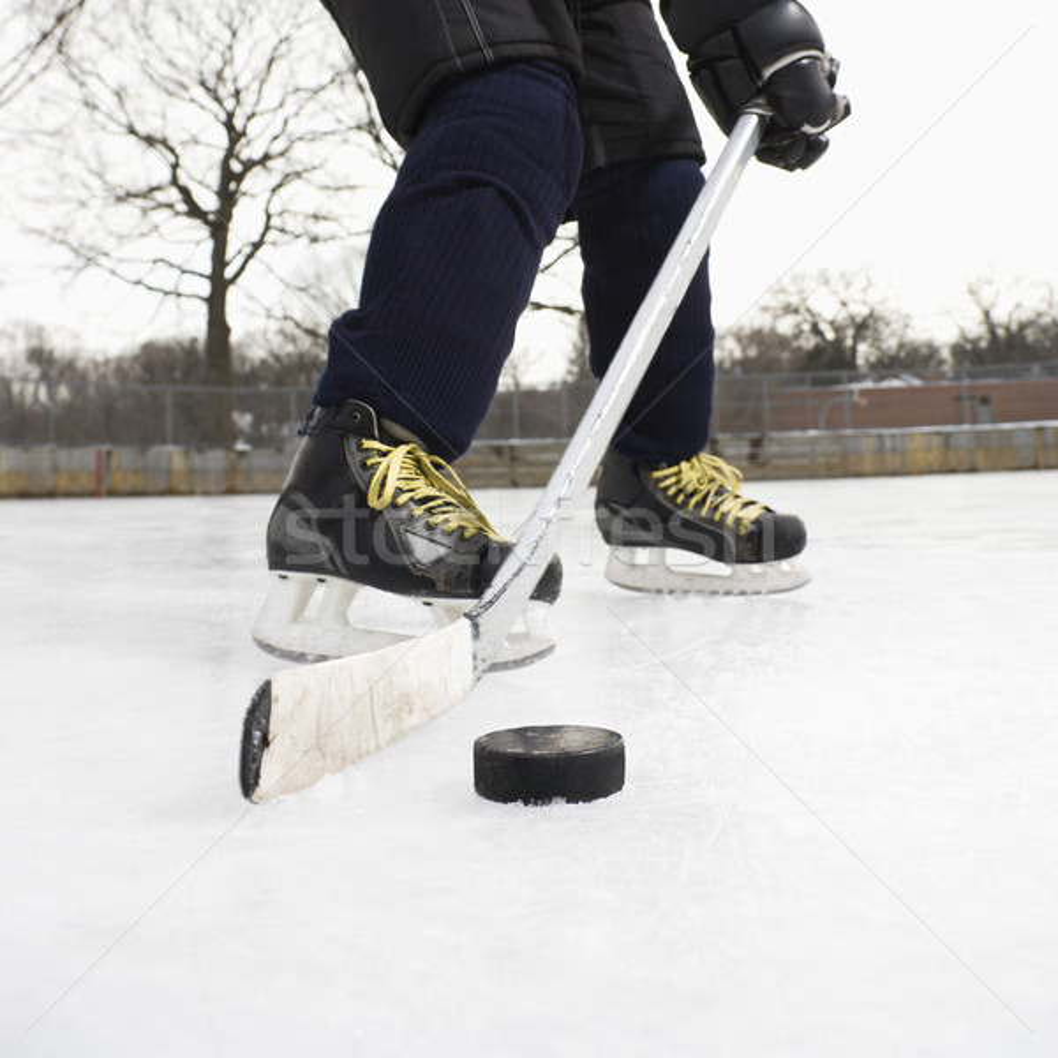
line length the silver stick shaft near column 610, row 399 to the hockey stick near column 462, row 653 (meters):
0.258
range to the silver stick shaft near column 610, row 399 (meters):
1.174
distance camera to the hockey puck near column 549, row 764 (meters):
0.876
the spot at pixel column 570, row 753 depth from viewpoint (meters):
0.878
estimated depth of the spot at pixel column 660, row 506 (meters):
1.686
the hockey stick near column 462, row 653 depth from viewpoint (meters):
1.025
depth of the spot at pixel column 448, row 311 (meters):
1.259
